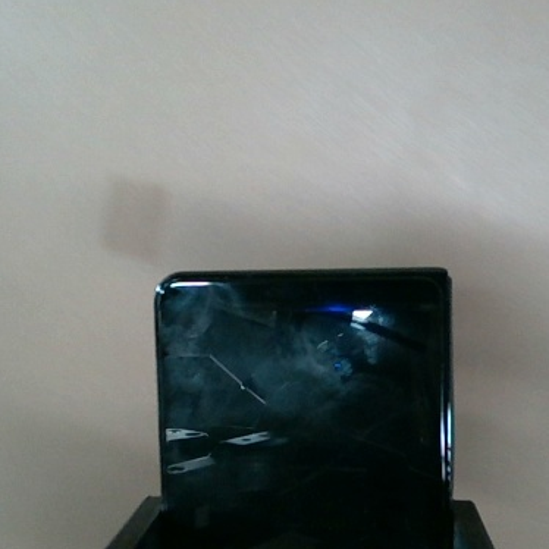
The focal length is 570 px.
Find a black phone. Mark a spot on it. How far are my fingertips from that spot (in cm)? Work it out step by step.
Where the fingertips would meet: at (309, 520), depth ≈ 16.4 cm
Black phone: at (306, 379), depth ≈ 12.9 cm
Ahead = object depth - fingertip depth = 12.9 - 16.4 = -3.5 cm
Right of the fingertips ≈ 0.1 cm
Down from the fingertips ≈ -4.6 cm
Straight-line distance = sqrt(ahead^2 + right^2 + down^2) = sqrt((-3.5)^2 + 0.1^2 + (-4.6)^2) = 5.8 cm
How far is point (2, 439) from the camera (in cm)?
24.7
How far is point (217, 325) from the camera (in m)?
0.13
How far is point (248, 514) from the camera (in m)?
0.13
